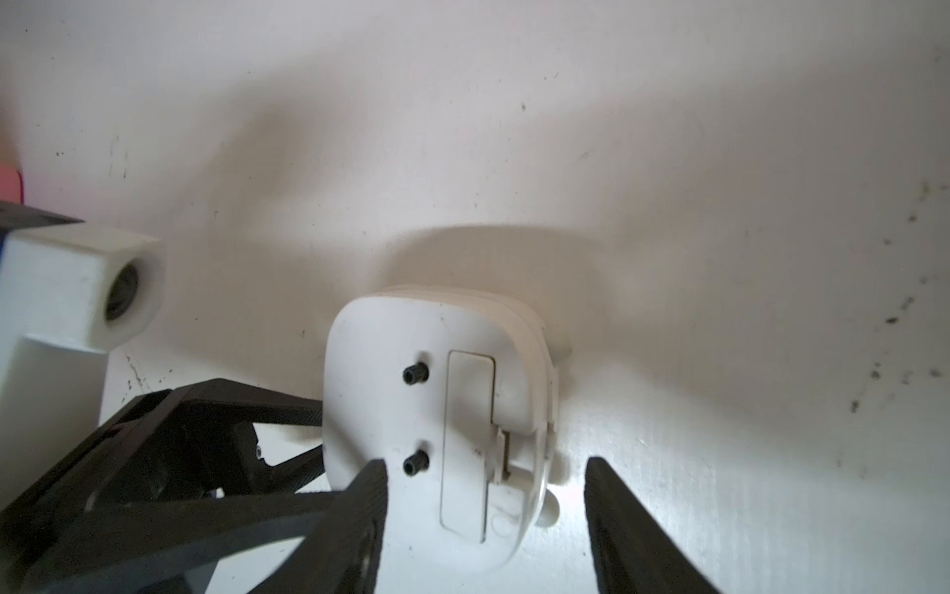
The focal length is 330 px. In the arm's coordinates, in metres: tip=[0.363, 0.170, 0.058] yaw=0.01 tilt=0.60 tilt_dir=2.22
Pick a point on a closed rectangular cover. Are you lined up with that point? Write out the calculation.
Closed rectangular cover: pixel (466, 437)
Where the gripper would land if it went straight down: (490, 471)
Error right in the image ≈ -0.008 m
Error up in the image ≈ 0.009 m
Image right, in the arm's axes = (cos(yaw), sin(yaw)) = (cos(0.01), sin(0.01)) = (1.000, 0.010)
Image up, in the arm's axes = (-sin(yaw), cos(yaw)) = (-0.010, 1.000)
Move = error right × image right + error up × image up = -0.008 × (1.000, 0.010) + 0.009 × (-0.010, 1.000) = (-0.008, 0.009) m
Goal = tip + move = (0.363, 0.170) + (-0.008, 0.009) = (0.355, 0.179) m
Distance to move = √((-0.008)² + 0.009²) = 0.012 m
Lined up (within 0.02 m)? 0.012 < 0.02, so yes
